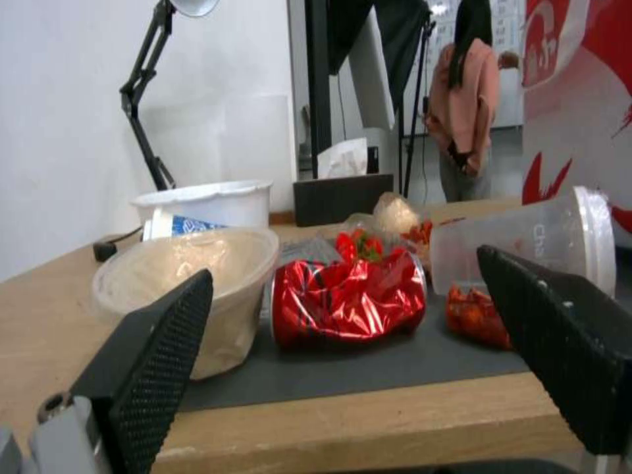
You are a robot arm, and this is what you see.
[INFO] the surface at (397, 271) distance to camera (cm): 27.7
[INFO] Euclidean the surface at (615, 391)–the surface at (509, 263) (cm): 4.1
[INFO] sensor-to-surface at (509, 263) distance (cm): 10.2
[INFO] the surface at (615, 391) or the surface at (482, 40) in front: surface at (615, 391)
[INFO] depth at the surface at (293, 363) (cm): 25.4
[INFO] d(the surface at (126, 436), the surface at (397, 271)) (cm): 23.5
[INFO] lens-to-surface at (126, 436) distance (cm): 6.8
[INFO] distance from camera to the surface at (340, 45) (cm): 120.9
